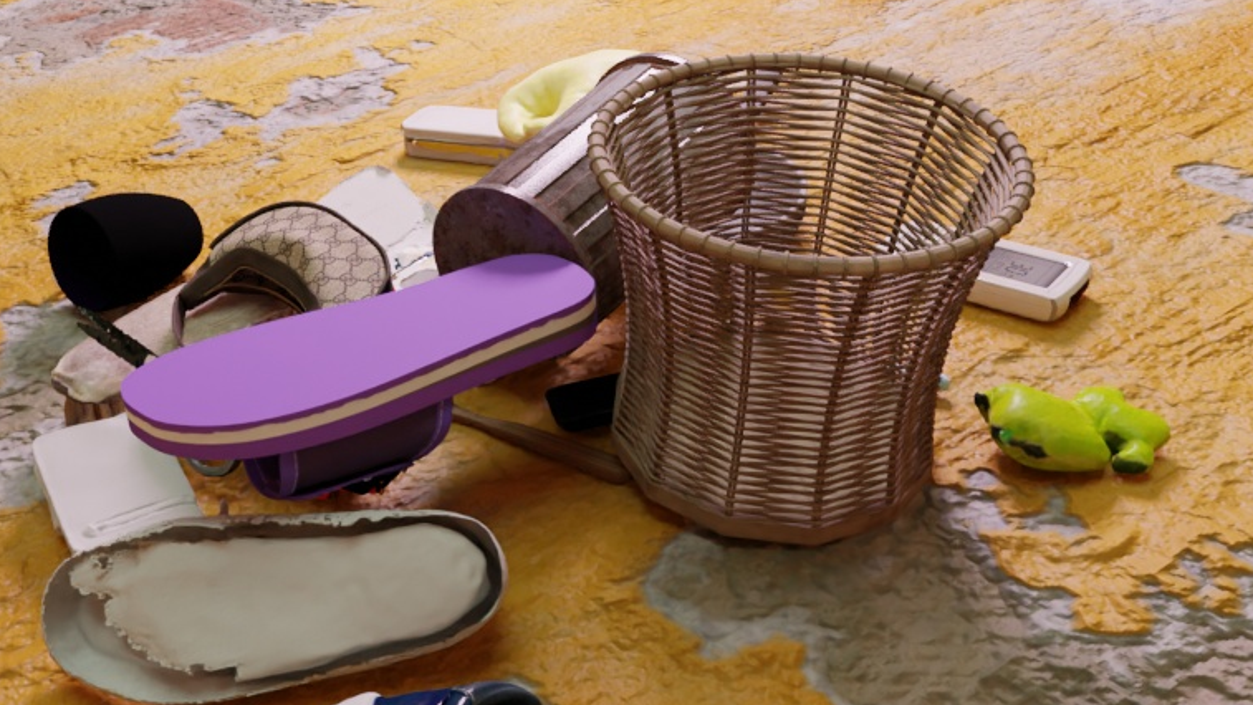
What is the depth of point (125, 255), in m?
1.135
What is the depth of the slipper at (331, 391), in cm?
83.7
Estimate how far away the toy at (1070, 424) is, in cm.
86.4
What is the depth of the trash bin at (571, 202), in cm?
99.0
